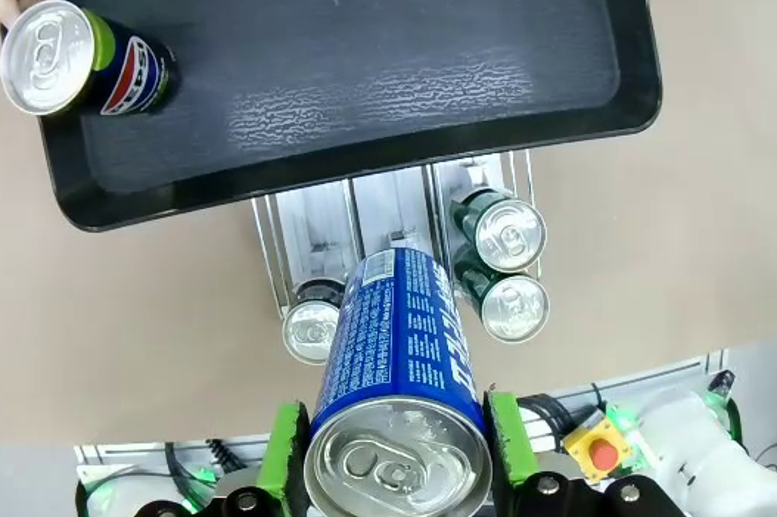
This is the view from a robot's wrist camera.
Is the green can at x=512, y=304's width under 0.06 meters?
Yes.
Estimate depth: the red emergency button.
Around 0.624 meters.
